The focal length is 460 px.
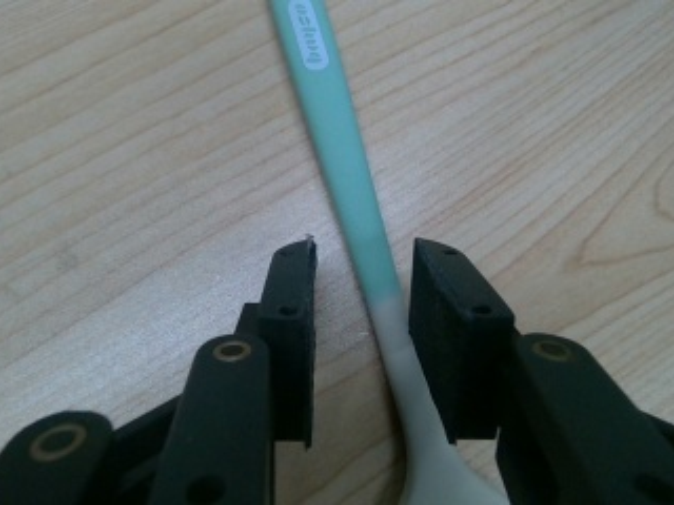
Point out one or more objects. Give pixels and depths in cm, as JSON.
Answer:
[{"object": "wooden table", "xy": [60, 158], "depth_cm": 12.3}, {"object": "mint-green spatula", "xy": [348, 158], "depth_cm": 12.1}]

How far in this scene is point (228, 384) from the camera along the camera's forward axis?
0.200 ft

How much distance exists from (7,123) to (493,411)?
0.143m

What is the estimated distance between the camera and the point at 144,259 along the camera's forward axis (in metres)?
0.118

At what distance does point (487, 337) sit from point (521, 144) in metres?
0.079

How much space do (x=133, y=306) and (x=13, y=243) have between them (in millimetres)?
37

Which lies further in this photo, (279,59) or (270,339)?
(279,59)

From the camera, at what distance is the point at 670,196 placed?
130 millimetres

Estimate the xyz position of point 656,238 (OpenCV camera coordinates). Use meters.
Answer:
(0.086, -0.004, 0.127)

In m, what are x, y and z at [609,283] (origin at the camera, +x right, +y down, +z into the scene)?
(0.072, 0.008, 0.123)

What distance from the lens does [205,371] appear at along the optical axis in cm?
6.3

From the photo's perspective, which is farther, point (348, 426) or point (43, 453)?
point (348, 426)

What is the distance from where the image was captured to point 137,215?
0.395ft

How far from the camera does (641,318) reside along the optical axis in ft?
0.399

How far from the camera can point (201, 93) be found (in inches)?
5.10

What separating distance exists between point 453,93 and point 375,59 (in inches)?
0.98

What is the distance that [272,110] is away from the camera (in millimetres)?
129

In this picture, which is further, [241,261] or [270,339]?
[241,261]
